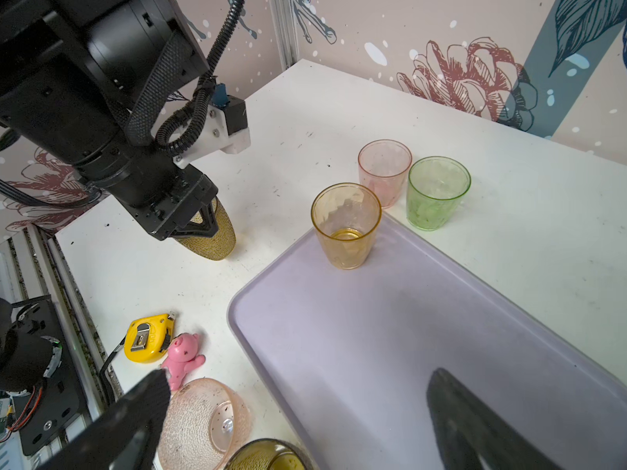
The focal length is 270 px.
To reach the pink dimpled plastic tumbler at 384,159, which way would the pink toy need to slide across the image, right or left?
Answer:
right
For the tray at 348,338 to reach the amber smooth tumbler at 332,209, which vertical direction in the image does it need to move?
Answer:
up
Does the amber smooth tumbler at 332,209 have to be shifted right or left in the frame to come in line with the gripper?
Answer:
left
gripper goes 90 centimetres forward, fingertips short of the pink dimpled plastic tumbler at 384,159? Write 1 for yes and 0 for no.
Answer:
0
